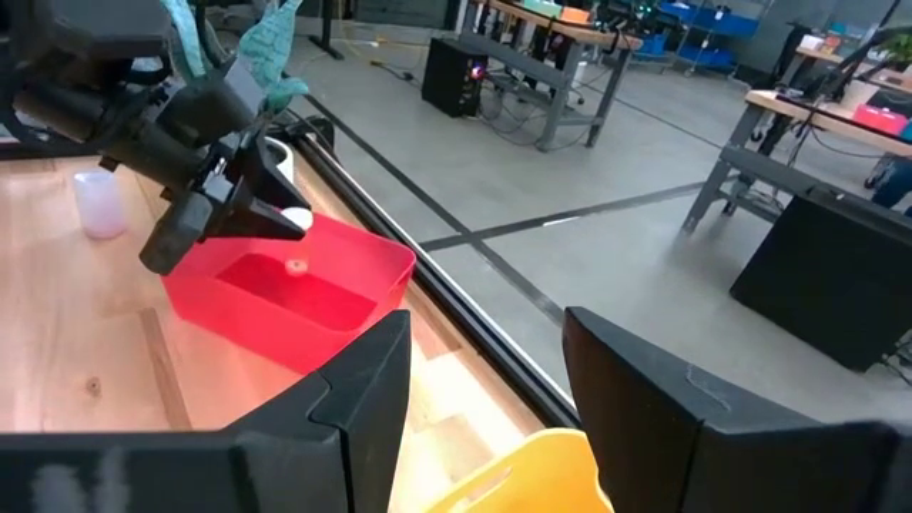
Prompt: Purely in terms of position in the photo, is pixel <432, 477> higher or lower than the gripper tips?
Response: In the photo, pixel <432, 477> appears lower than the gripper tips.

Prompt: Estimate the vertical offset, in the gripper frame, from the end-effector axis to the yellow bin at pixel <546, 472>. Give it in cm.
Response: The up/down offset of the yellow bin at pixel <546, 472> from the tool axis, in the gripper's frame, is 16.7 centimeters down.

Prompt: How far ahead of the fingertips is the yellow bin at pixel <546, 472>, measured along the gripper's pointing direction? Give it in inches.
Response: The yellow bin at pixel <546, 472>: 4.8 inches.

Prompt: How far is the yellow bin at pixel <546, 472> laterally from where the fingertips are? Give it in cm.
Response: 4.5 centimeters right to line up with the yellow bin at pixel <546, 472>.

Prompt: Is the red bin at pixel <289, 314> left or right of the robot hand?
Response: Looks like left.

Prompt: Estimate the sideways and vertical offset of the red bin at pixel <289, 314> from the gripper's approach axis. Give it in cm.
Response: The sideways and vertical offset from the gripper's axis to the red bin at pixel <289, 314> is 12.5 centimeters left and 9.7 centimeters down.

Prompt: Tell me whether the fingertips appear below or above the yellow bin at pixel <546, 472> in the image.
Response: In the image, the fingertips are above the yellow bin at pixel <546, 472>.

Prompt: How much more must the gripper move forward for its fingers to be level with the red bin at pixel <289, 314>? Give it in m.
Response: Approx. 0.193 meters.

